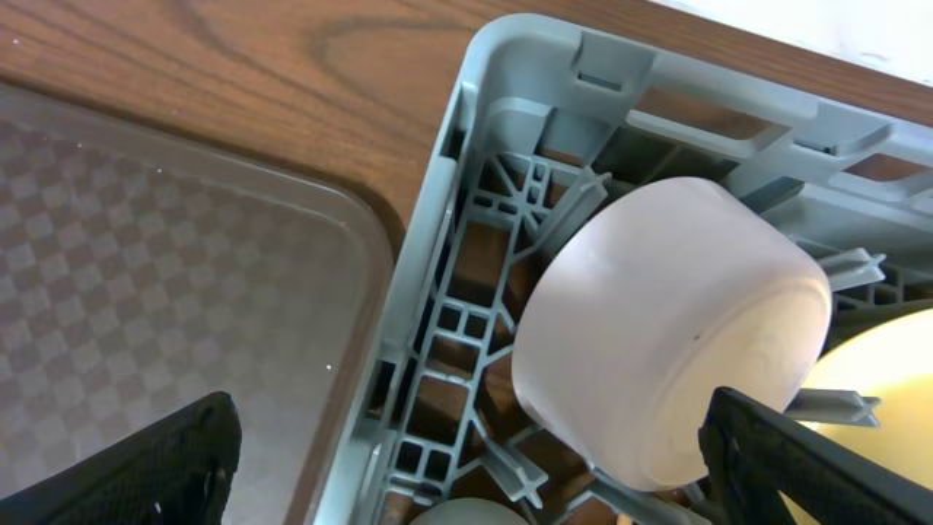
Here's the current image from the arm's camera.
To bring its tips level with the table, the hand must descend 5.8 inches.
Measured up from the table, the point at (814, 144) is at 3.2 inches.
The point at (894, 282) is 0.7 inches above the table.
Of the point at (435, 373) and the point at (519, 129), the point at (519, 129) is higher.
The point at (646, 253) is 4.5 inches above the table.
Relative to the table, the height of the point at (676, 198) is 4.4 inches.
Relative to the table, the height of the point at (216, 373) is 0.0 inches.
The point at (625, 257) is 4.4 inches above the table.
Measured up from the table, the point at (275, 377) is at 0.0 inches.
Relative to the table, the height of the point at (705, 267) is 4.8 inches.
